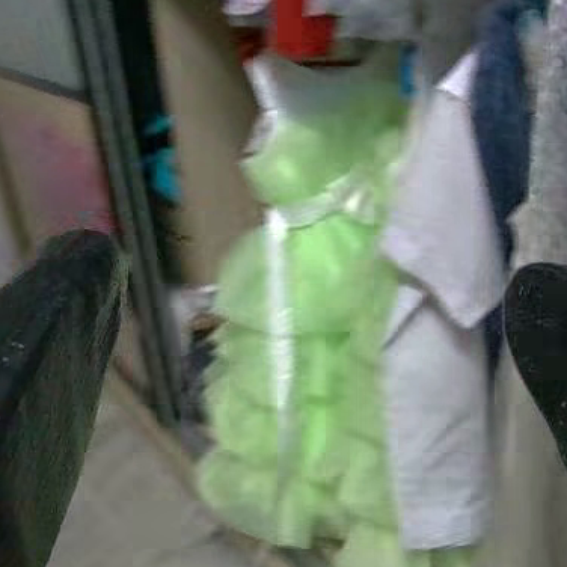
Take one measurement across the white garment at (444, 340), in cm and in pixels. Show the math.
Physical span ≈ 42.4 cm
Edges: (442, 82), (447, 546)
Apparent span = √((447 - 442)² + (546 - 82)²) = 464 px
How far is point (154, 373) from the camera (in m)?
1.010
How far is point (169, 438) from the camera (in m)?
1.047
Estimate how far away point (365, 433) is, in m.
0.627
